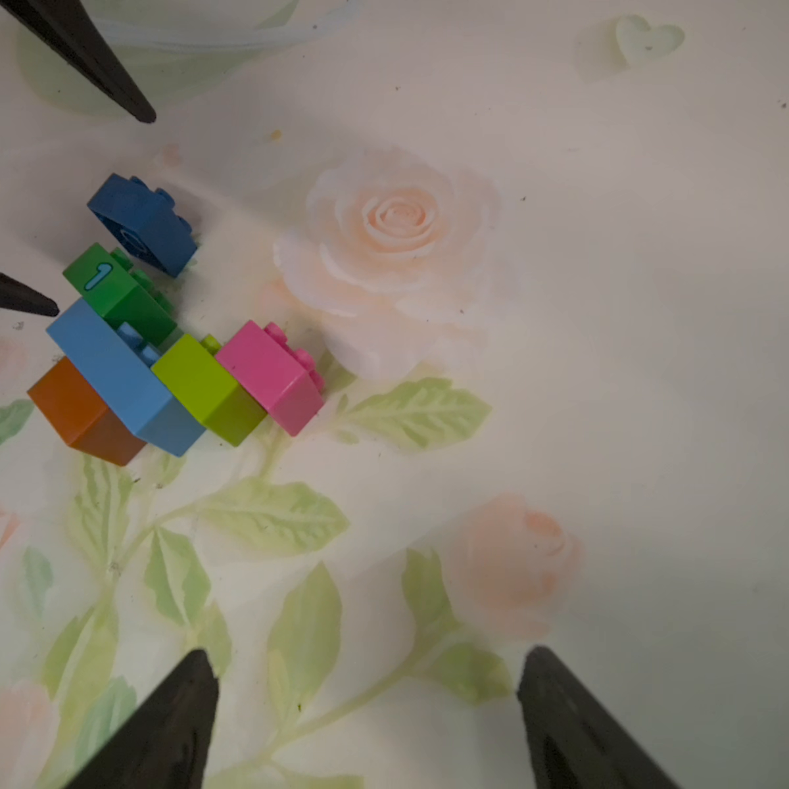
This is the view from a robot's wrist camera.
Judging by the image, how wide do you think the orange brick at (x=73, y=409) is?
~1.9 centimeters
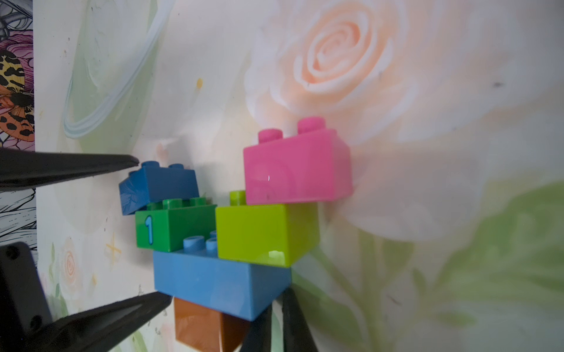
Judging by the image, how wide do you think the lime brick at (x=267, y=235) is?
~2.0 centimeters
